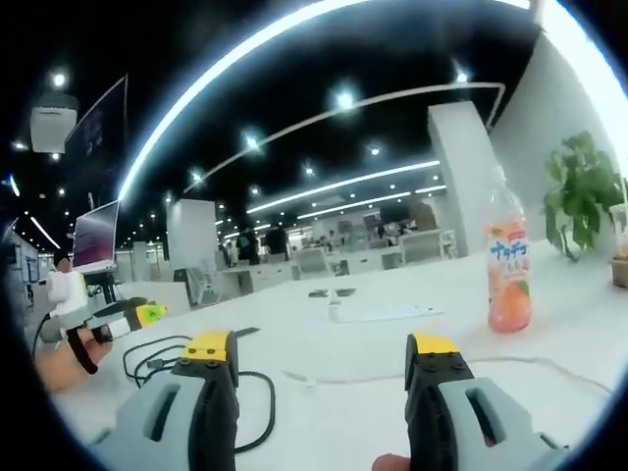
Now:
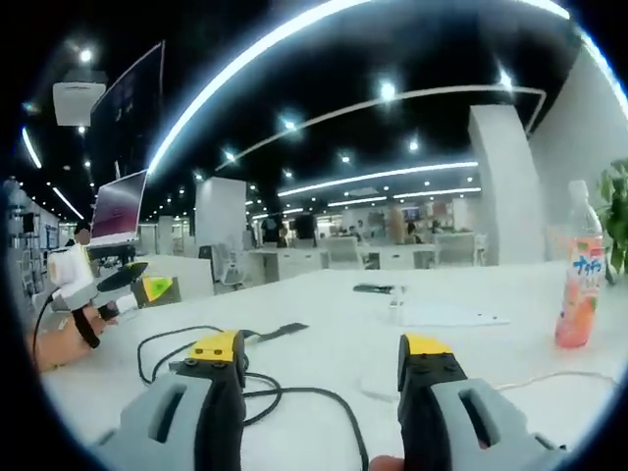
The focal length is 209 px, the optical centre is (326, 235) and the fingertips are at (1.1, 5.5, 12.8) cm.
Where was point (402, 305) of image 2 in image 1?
[339, 304]
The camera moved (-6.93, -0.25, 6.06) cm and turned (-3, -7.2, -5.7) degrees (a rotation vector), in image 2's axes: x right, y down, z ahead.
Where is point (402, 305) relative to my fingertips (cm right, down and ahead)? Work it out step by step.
Match in image 1: (339, 304)
Lens distortion: too large to triangulate
Depth by eye ~ 32.8 cm
Right of the camera ~ 13.1 cm
Down from the camera ~ 12.0 cm
Offset = (right, down, depth) - fingertips = (13.1, 12.0, 32.8) - (1.1, 5.5, 12.8) = (12.0, 6.5, 20.0) cm
Between the fingers? no
